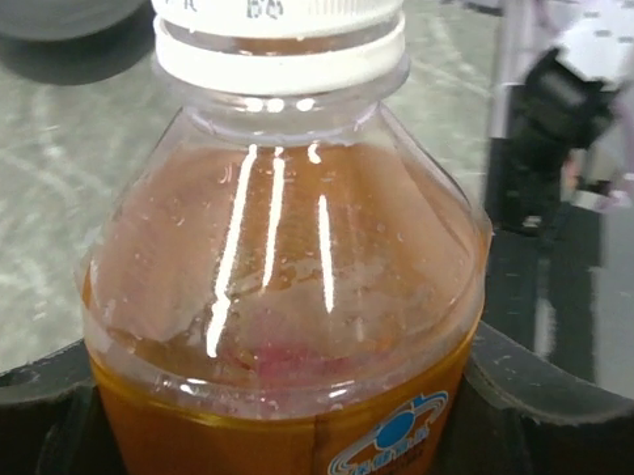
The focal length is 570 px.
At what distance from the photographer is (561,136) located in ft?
1.672

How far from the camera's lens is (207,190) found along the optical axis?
2.69 inches

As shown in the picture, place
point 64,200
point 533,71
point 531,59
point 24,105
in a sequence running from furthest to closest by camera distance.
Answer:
point 531,59 → point 24,105 → point 64,200 → point 533,71

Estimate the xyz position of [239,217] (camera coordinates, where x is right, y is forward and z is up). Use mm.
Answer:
(-9, 67, 2)

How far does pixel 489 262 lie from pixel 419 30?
0.329m

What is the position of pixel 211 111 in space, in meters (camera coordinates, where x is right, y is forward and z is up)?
(-0.013, 0.068, 0.015)

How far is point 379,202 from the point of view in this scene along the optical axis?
2.77 inches

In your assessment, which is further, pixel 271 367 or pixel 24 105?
pixel 24 105

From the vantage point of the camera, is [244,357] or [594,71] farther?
[594,71]

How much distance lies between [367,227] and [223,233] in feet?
0.056

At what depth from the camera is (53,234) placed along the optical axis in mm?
530

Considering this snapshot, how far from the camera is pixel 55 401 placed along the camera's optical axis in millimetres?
65

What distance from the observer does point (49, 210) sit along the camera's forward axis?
0.542 meters

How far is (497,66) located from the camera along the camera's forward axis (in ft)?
2.240

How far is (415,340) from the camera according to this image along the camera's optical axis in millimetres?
68

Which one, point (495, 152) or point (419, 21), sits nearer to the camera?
point (495, 152)

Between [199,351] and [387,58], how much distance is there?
4.1cm

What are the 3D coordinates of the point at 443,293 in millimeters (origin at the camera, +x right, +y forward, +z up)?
(16, 72, -7)

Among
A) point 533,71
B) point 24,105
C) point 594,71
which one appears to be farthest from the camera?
point 24,105

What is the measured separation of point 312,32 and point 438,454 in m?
0.081

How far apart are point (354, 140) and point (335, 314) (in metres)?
0.022

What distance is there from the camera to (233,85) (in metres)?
0.064
